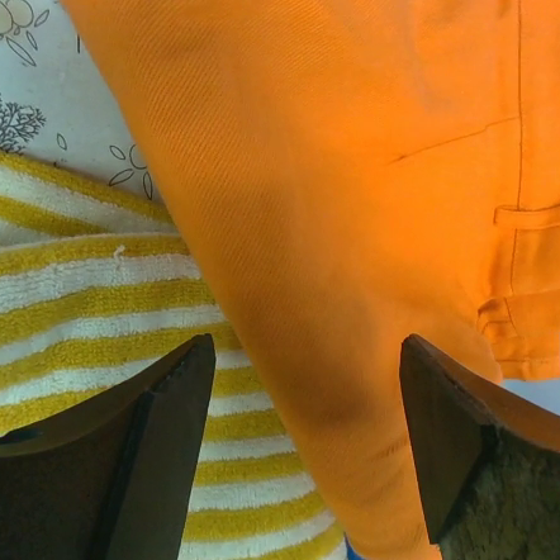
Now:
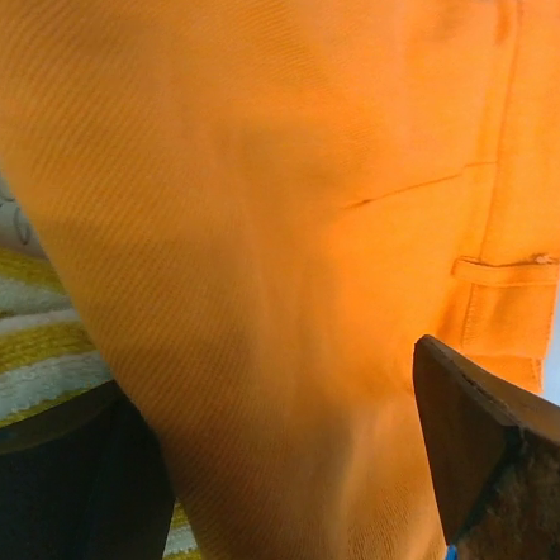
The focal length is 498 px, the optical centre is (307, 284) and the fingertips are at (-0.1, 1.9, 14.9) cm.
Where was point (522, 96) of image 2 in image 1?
[532, 58]
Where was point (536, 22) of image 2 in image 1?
out of view
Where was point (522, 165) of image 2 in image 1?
[543, 117]
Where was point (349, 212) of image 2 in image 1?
[388, 166]
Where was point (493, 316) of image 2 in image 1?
[537, 255]
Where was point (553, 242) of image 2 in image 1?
out of view
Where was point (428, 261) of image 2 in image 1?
[468, 210]
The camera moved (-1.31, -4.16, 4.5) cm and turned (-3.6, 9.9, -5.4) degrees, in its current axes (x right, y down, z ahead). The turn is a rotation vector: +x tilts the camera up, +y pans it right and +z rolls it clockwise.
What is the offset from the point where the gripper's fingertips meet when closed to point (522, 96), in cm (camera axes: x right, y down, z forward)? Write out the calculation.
In image 1: (532, 58)
Lens distortion: small
With the camera's turn undone = (532, 58) rotated by (3.6, -9.9, 5.4) degrees = (460, 53)
Shift in x = 460 - 522 = -62 px
Pixels from centre = 460 - 307 = 153 px
Depth = (focal length * move right - pixels from centre * move ahead) / shift = (498 * (-1.31) - 153 * 4.5) / (-62) = (-652.38 - 688.5) / (-62) = -1340.88 / (-62) = 21.6 cm
Right of the camera = (x - centre x) * depth / focal length = (522 - 307) * 21.6 / 498 = 9.3 cm
Down from the camera = (y - centre y) * depth / focal length = (96 - 284) * 21.6 / 498 = -8.2 cm
Offset = (right, down, depth) - fingertips = (9.3, -8.2, 21.6) - (-0.1, 1.9, 14.9) = (9.4, -10.1, 6.7) cm
Would the fingertips close on that exact spot? no
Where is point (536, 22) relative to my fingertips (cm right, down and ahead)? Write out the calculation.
In image 1: out of view, so can't triangulate
Depth by eye ≈ 21.1 cm
Right of the camera ≈ 9.9 cm
Down from the camera ≈ -11.3 cm
Offset = (right, down, depth) - fingertips = (9.9, -11.3, 21.1) - (-0.1, 1.9, 14.9) = (10.0, -13.2, 6.2) cm
Would the fingertips close on that exact spot? no
